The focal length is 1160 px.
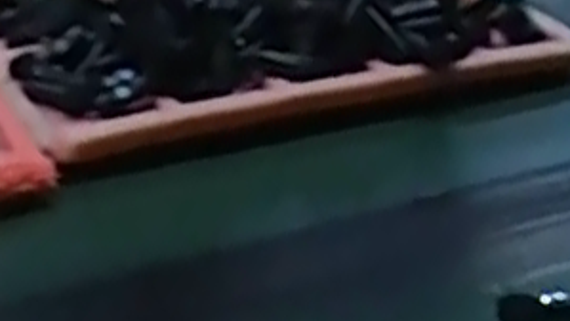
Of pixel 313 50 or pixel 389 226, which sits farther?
pixel 313 50

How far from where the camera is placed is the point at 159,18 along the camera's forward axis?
2.993 feet

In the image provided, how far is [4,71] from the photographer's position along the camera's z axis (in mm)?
914

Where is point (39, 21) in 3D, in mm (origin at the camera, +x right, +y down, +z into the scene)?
(-215, -121, 1010)

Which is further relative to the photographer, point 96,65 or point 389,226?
point 96,65

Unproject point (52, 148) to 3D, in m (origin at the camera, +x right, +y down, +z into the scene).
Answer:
(-0.166, -0.009, 0.819)

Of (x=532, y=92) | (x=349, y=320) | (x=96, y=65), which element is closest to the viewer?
(x=349, y=320)

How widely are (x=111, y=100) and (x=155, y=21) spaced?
0.077m

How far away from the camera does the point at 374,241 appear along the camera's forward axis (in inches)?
30.48

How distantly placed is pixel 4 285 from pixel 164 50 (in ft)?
0.751

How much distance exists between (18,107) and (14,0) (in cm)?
19.9

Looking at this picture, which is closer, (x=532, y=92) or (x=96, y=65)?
(x=96, y=65)

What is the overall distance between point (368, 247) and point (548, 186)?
14.4cm

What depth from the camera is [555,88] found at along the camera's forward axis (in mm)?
1010

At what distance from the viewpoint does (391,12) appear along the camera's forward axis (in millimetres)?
1008

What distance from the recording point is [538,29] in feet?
3.431

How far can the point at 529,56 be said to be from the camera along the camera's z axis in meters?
0.996

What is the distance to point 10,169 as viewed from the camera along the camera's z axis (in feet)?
2.534

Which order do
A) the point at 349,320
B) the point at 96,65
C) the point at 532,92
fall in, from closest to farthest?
1. the point at 349,320
2. the point at 96,65
3. the point at 532,92

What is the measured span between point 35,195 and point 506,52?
445 mm

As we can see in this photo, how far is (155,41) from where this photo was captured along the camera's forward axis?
92.1 cm

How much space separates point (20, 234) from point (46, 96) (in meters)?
0.138

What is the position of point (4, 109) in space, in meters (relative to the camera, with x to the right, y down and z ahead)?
(-0.212, -0.038, 0.868)
